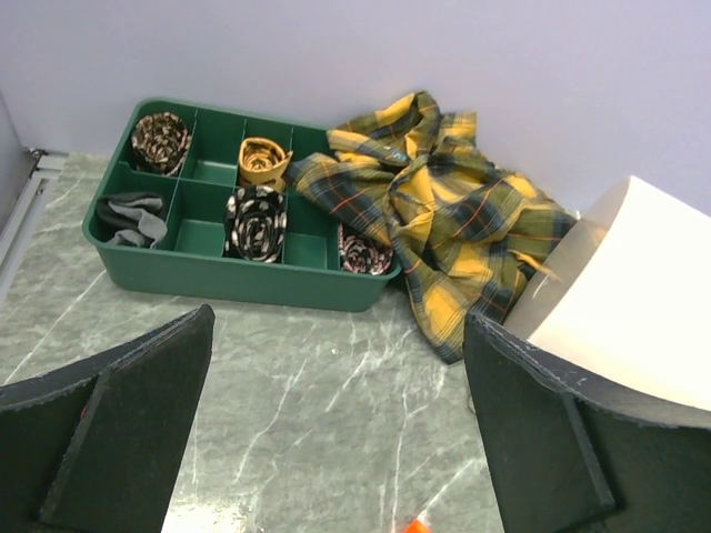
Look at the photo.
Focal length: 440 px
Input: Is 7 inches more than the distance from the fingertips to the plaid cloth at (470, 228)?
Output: No
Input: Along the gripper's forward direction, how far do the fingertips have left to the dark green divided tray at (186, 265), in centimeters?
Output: 18.0
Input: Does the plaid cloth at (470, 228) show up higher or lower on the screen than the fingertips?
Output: Higher
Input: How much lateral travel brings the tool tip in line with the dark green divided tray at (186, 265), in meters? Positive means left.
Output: 0.156
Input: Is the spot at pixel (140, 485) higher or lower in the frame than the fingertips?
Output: Lower
